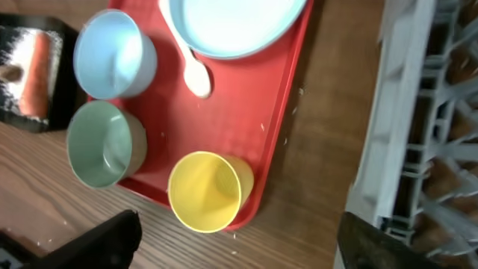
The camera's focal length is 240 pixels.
How far ahead, along the approach direction, is the white spoon from the gripper fingers? In centimetres, please.
=> It's 25.2 cm.
What horizontal-and-vertical displacement aligns the gripper with the white spoon? In centimetres, please.
=> 5.4 cm left and 0.8 cm up.
In image terms, is the black tray at pixel (67, 93) left of the end effector? Yes or no?
=> yes
Quick check: fingertips to the black tray at pixel (67, 93), along the approach axis, how far? In centimetres, please.
=> 30.8 cm more.
Estimate the left/right move needed to align the gripper with the red tray at pixel (228, 123). In centimetres, please.
=> It's 1.2 cm left.
How far forward along the gripper's pointing direction does the red tray at pixel (228, 123) sit relative to the gripper's fingertips? In centimetres, please.
=> The red tray at pixel (228, 123) is 21.5 cm ahead.
